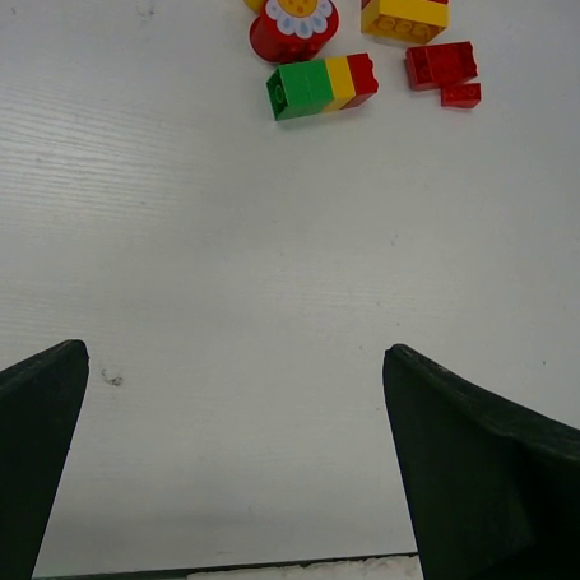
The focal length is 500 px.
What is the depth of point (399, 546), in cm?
41.5
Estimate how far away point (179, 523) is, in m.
0.365
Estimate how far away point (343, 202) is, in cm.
40.8
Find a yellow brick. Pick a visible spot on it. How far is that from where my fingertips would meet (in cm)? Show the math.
Where the fingertips would meet: pixel (230, 352), depth ≈ 14.9 cm
Yellow brick: pixel (391, 14), depth ≈ 39.0 cm
Forward = object depth − fingertip depth = 39.0 − 14.9 = 24.1 cm
Right of the fingertips ≈ 11.9 cm
Down from the fingertips ≈ -24.0 cm
Distance = √(forward² + right² + down²) = √(24.1² + 11.9² + (-24.0)²) = 36.0 cm
